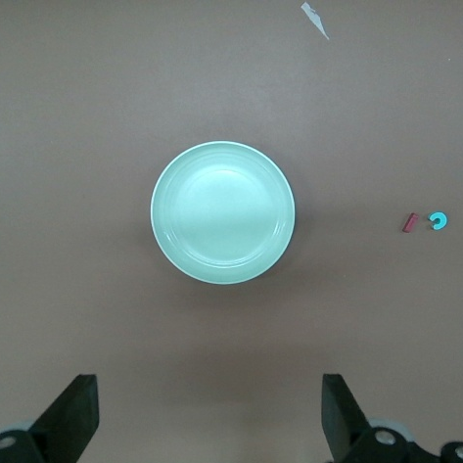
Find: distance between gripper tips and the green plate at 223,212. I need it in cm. 38.8
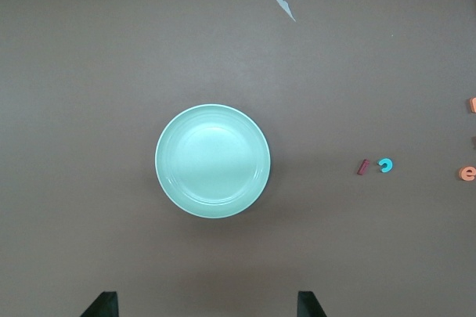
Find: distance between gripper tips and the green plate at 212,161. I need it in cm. 38.9
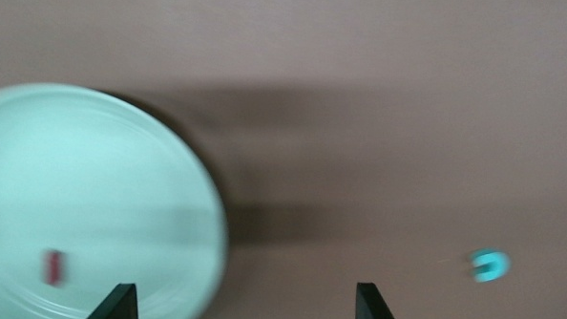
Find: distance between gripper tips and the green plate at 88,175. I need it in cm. 15.5
